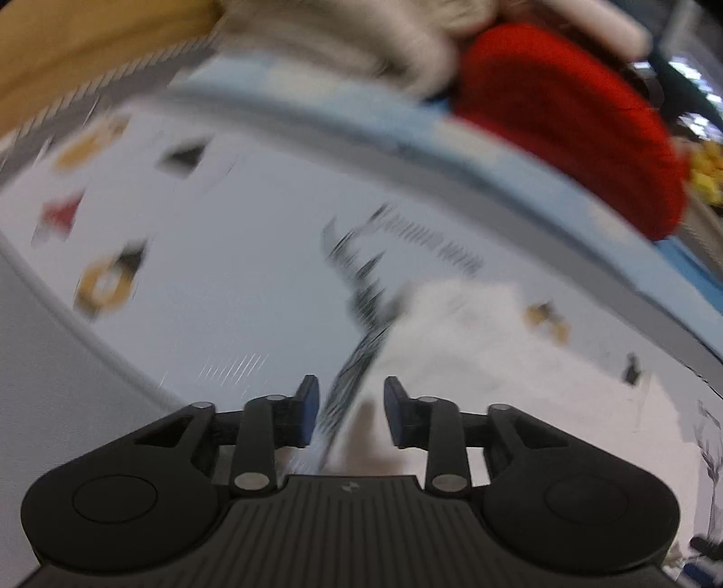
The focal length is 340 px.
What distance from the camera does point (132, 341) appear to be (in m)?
0.217

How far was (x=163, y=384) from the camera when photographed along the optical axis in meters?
0.207

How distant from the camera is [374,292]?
11.48 inches

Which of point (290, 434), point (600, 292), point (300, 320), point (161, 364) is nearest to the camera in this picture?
point (290, 434)

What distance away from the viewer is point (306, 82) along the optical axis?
0.488 meters

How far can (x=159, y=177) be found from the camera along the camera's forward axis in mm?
319

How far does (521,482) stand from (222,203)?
33.7 cm

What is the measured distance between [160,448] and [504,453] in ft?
0.279

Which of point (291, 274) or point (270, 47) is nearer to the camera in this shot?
point (291, 274)

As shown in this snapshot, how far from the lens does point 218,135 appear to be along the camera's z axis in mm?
384

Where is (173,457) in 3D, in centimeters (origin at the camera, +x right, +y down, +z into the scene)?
(-4.1, 3.5, 6.3)

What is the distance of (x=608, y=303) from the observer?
37.3 centimetres

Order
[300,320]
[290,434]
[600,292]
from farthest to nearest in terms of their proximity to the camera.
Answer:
[600,292] → [300,320] → [290,434]

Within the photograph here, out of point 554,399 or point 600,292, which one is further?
point 600,292

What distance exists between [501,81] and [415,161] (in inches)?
10.05

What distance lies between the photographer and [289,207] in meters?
0.330

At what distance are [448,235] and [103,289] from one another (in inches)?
13.85

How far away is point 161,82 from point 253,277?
51.8 centimetres

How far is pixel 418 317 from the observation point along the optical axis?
0.940 ft

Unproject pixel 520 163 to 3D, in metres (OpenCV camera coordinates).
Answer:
(0.281, -0.234, 0.479)

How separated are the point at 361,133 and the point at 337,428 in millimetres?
395

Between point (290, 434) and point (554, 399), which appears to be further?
point (554, 399)

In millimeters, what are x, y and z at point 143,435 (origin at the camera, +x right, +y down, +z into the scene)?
(-55, 35, 71)
